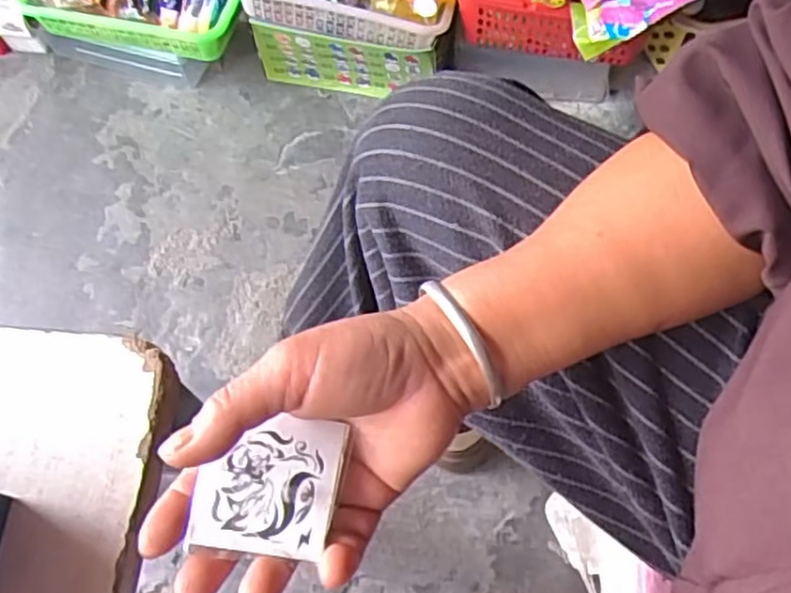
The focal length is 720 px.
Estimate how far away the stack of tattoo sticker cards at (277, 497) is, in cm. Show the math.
Edges: (195, 476), (336, 496)
Real span ~ 6.0 cm
Apparent span = sqrt((336 - 195)**2 + (496 - 476)**2) = 142 px
Depth = focal length * real span / apparent span = 720 * 6.0 / 142 = 30.4 cm
